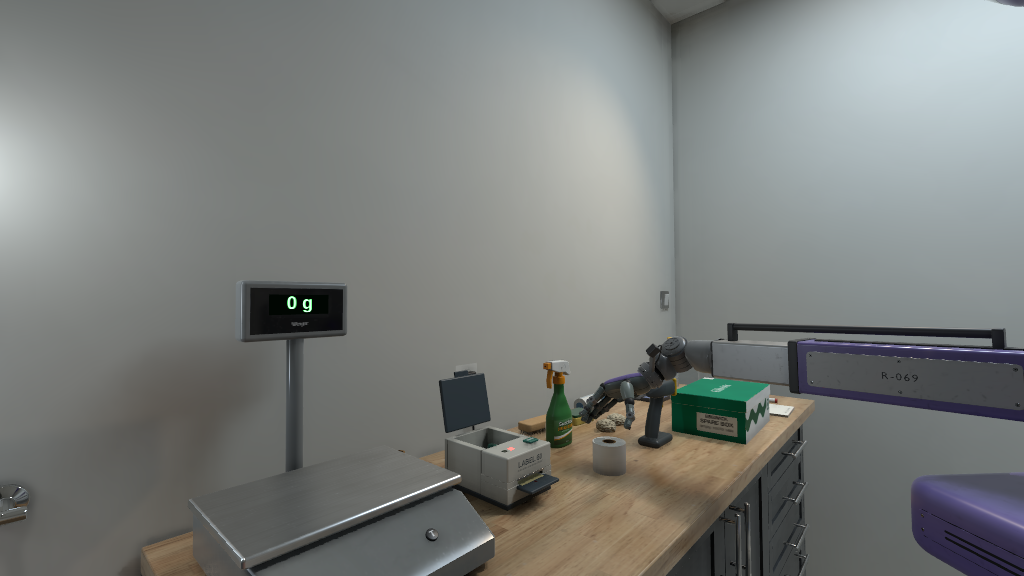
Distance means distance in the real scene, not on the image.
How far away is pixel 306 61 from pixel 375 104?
16.4 centimetres

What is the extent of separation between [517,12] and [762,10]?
1364 millimetres

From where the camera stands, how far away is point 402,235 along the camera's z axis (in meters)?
1.093

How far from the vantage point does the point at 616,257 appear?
1874mm

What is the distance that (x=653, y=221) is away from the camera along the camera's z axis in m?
2.148

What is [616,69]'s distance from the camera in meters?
1.910

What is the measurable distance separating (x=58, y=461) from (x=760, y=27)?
272.2 centimetres

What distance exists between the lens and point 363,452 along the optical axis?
830 mm

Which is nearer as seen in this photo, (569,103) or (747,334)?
(569,103)

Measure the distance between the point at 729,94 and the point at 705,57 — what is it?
0.807ft

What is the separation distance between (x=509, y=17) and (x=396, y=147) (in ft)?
2.157

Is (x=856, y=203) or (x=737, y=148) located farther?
(x=737, y=148)

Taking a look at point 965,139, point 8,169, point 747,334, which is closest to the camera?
point 8,169

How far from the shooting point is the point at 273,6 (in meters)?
0.882

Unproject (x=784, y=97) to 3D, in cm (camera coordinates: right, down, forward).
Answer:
(121.8, -85.1, 200.4)

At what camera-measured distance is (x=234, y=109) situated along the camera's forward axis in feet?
2.715

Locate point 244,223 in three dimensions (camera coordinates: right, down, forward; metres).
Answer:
(-0.498, -0.120, 0.836)

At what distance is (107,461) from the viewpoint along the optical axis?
27.08 inches

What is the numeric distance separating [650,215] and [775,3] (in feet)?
3.586

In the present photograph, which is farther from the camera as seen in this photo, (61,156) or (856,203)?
(856,203)

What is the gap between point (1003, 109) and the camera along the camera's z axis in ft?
5.111

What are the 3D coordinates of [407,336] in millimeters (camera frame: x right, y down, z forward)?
(-256, 119, 1097)

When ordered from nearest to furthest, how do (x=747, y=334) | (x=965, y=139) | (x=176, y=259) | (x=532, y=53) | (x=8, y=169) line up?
1. (x=8, y=169)
2. (x=176, y=259)
3. (x=532, y=53)
4. (x=965, y=139)
5. (x=747, y=334)
